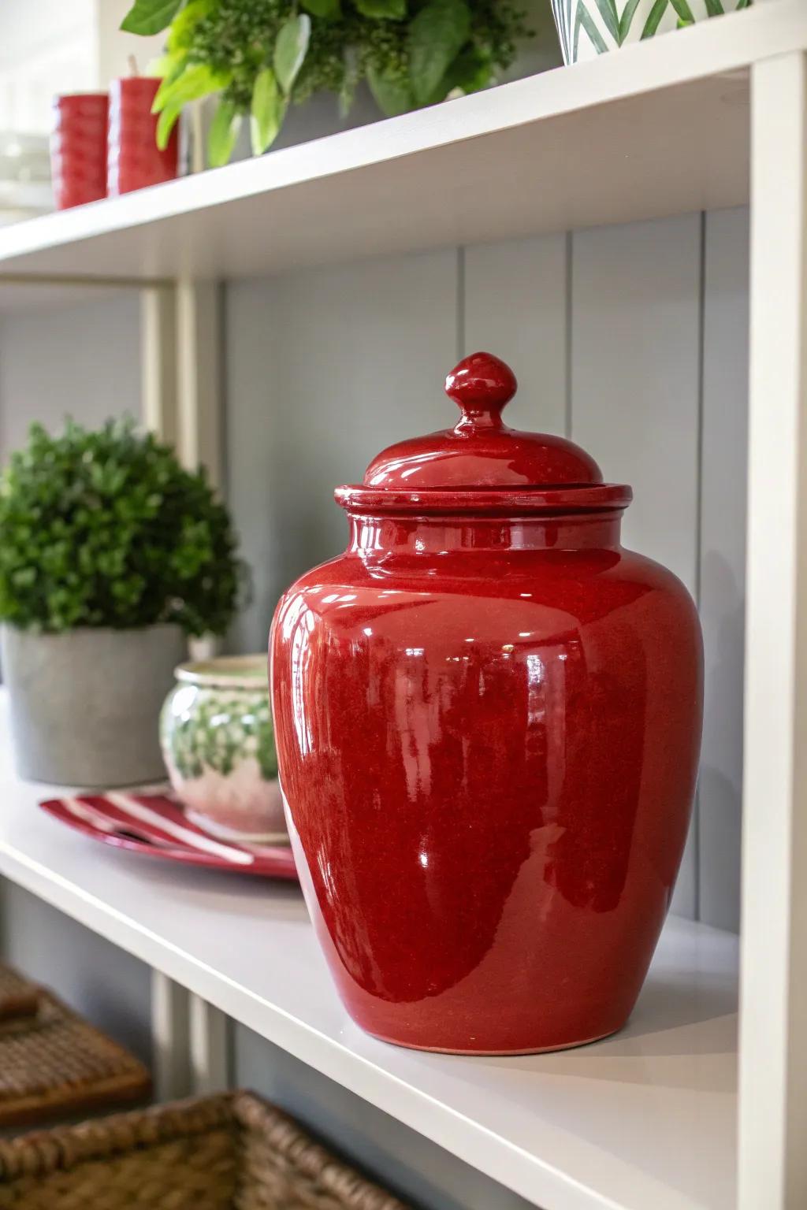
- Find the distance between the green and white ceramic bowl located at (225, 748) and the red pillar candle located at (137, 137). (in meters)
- 0.5 metres
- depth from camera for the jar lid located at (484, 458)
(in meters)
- 1.2 metres
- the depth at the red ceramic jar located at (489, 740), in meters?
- 1.2 metres
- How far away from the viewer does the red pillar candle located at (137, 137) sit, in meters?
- 1.7 metres
